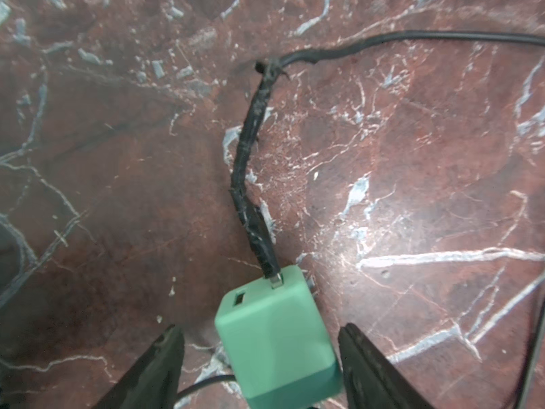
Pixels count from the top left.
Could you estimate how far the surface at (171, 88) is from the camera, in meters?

0.101 meters

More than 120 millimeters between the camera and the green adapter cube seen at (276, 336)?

no

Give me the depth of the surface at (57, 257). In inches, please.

4.3 inches

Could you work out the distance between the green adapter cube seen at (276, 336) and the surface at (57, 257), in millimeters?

112 millimeters

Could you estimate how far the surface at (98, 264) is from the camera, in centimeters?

10.9 centimeters

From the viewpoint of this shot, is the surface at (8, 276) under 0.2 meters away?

yes

